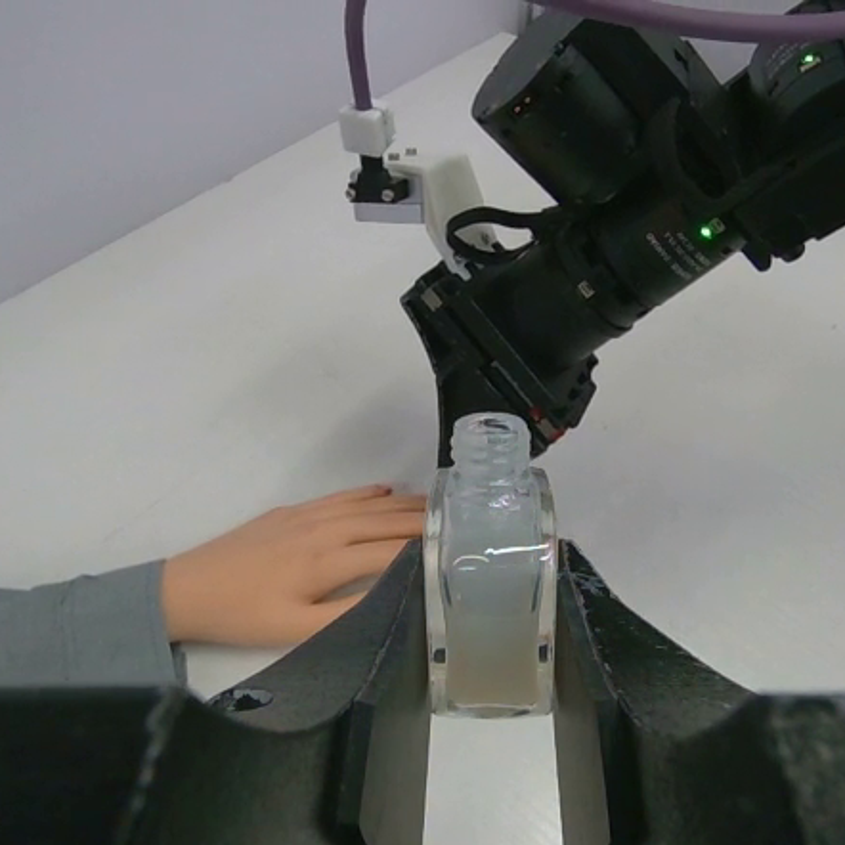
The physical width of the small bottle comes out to 0.9 in.
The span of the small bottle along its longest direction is 2.1 in.
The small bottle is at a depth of 5.0 in.
